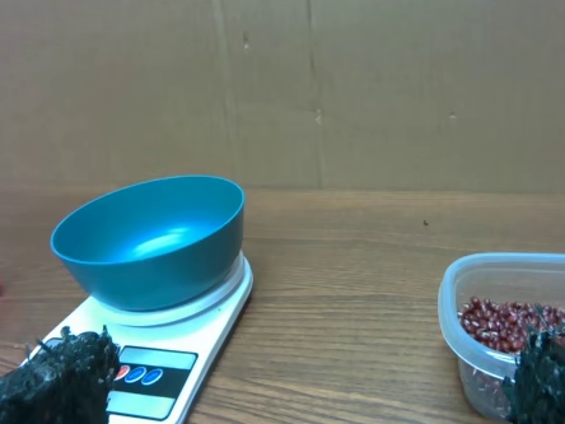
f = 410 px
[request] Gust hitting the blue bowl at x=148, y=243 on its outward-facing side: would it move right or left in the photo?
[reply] right
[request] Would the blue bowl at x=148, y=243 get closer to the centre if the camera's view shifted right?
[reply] no
